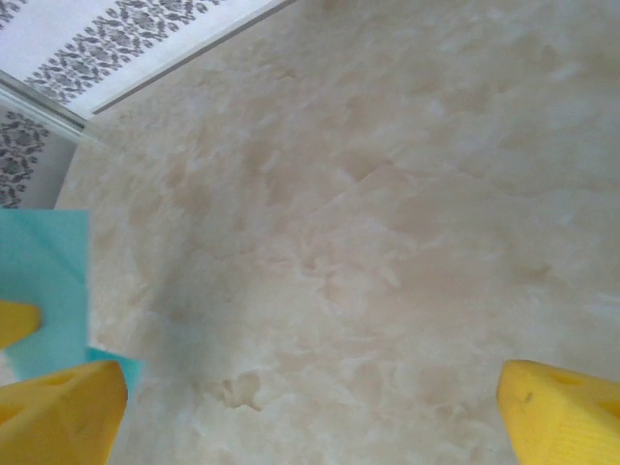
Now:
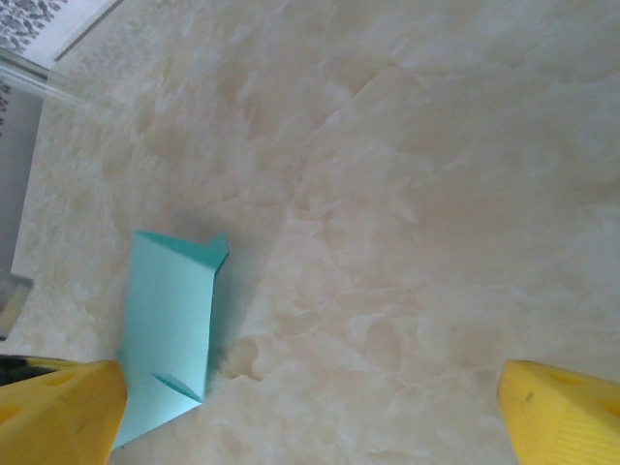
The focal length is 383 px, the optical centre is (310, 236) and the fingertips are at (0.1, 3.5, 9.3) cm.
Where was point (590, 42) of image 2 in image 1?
[526, 169]
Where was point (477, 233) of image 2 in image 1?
[444, 299]
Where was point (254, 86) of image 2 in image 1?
[276, 163]
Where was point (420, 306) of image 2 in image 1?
[398, 353]
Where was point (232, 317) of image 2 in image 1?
[240, 354]
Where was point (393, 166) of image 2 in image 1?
[385, 240]
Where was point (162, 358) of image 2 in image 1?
[173, 386]
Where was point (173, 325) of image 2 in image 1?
[188, 357]
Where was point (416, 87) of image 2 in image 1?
[405, 183]
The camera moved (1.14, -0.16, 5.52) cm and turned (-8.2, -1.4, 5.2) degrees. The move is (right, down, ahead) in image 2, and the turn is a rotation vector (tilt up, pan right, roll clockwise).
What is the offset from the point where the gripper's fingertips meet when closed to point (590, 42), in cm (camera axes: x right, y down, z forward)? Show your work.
Match in image 1: (526, 169)
Lens distortion: small
With the camera's turn undone = (526, 169) rotated by (8.2, 1.4, -5.2) degrees = (538, 88)
Parallax in x = 538 − 590 = -52 px
Pixels from centre = 538 − 310 = 228 px
Depth = (focal length × move right − pixels from centre × move ahead) ÷ parallax = (383 × 1.14 − 228 × 5.52) ÷ (-52) = (436.62 − 1258.56) ÷ (-52) = -821.94 ÷ (-52) = 15.8 cm
Right of the camera ≈ 11.7 cm
Down from the camera ≈ -8.1 cm
Offset = (right, down, depth) − fingertips = (11.7, -8.1, 15.8) − (0.1, 3.5, 9.3) = (11.6, -11.6, 6.5) cm
Between the fingers? no
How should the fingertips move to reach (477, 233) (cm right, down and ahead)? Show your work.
Match in image 1: (444, 299)
Lens distortion: small
With the camera's turn undone = (444, 299) rotated by (8.2, 1.4, -5.2) degrees = (456, 231)
Parallax in x = 456 − 477 = -21 px
Pixels from centre = 456 − 310 = 146 px
Depth = (focal length × move right − pixels from centre × move ahead) ÷ parallax = (383 × 1.14 − 146 × 5.52) ÷ (-21) = (436.62 − 805.92) ÷ (-21) = -369.3 ÷ (-21) = 17.6 cm
Right of the camera = (x − centre x) × depth ÷ focal length = (477 − 310) × 17.6 ÷ 383 = 7.7 cm
Down from the camera = (y − centre y) × depth ÷ focal length = (233 − 236) × 17.6 ÷ 383 = -0.1 cm
Offset = (right, down, depth) − fingertips = (7.7, -0.1, 17.6) − (0.1, 3.5, 9.3) = (7.6, -3.6, 8.3) cm
Between the fingers? no
